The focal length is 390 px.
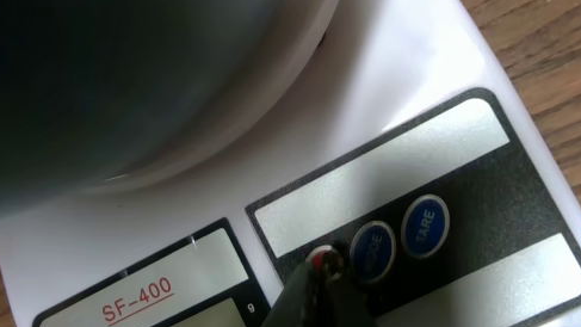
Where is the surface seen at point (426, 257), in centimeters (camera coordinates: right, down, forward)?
(3.3, 2.3, 9.2)

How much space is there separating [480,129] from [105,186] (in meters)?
0.098

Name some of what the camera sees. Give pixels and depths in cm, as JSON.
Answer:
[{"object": "small red button", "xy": [321, 252], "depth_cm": 9.8}, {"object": "scale", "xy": [421, 110], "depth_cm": 9.1}]

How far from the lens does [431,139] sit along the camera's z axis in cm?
9.1

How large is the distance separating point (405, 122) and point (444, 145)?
0.011 m

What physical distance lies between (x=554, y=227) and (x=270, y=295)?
0.231 ft

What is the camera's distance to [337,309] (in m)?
0.070

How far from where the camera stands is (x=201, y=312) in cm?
10.6

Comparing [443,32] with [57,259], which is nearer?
[443,32]

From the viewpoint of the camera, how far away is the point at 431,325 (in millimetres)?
92

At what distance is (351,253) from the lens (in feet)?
0.315

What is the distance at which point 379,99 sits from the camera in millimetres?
94

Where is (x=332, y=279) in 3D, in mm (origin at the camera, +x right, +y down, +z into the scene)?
(9, 25, 86)

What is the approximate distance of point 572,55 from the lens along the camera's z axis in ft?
0.331

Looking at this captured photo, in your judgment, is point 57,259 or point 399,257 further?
point 57,259

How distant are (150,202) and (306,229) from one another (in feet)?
0.143

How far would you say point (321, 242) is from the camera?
9.8 centimetres
